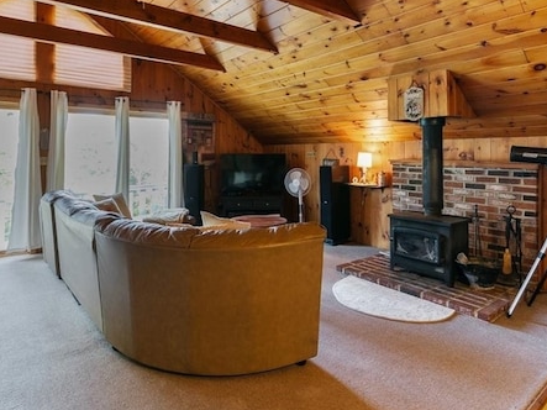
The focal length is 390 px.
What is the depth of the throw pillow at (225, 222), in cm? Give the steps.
Opposite edges: (201, 217), (250, 227)
Actual span ~ 38.6 cm
Span in the image = sqrt((250 - 201)**2 + (227 - 217)**2) = 50 px
Distance = focal length * actual span / span in the image = 390 * 38.6 / 50 = 301.1 cm
